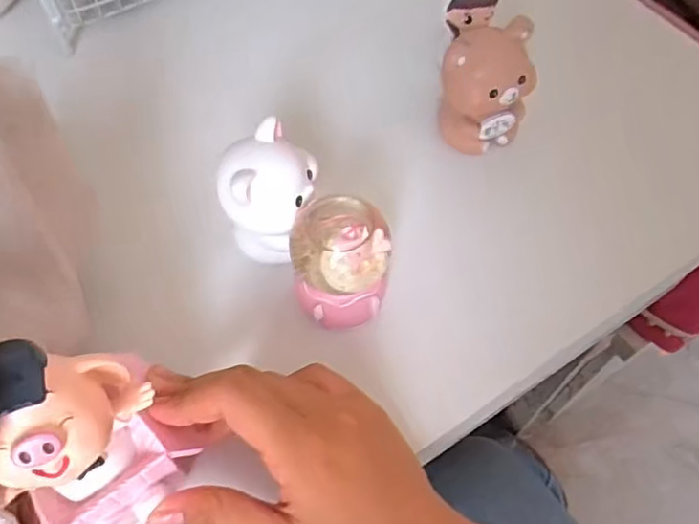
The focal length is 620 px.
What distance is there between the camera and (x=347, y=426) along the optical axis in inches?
8.95

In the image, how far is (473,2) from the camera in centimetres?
35.9

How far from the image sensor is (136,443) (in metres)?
0.242

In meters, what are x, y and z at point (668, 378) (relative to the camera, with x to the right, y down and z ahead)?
(0.528, 0.192, 1.042)

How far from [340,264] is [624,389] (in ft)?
3.011

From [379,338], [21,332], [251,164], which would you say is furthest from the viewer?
[379,338]

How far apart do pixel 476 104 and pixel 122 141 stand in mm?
202

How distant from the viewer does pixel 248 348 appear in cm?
29.5

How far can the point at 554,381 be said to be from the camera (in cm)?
77.5

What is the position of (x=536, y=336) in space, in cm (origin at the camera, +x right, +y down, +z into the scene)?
(9.1, 3.6, 30.4)

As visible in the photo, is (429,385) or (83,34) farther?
(83,34)

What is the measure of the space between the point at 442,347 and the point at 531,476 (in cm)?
27.8

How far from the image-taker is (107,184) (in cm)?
34.4

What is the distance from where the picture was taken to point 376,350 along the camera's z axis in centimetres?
29.9

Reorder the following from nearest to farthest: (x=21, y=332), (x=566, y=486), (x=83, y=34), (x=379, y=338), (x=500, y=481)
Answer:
(x=21, y=332) < (x=379, y=338) < (x=83, y=34) < (x=500, y=481) < (x=566, y=486)

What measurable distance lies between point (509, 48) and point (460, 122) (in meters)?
0.047

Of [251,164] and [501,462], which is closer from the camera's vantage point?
[251,164]

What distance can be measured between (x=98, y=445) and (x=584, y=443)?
0.948m

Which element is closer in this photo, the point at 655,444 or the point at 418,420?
the point at 418,420

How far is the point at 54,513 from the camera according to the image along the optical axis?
22.4 centimetres

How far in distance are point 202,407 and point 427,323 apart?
0.405 ft

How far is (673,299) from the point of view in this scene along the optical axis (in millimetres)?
553

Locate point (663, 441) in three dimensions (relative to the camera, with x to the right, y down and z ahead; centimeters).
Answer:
(50.5, 28.9, 101.5)
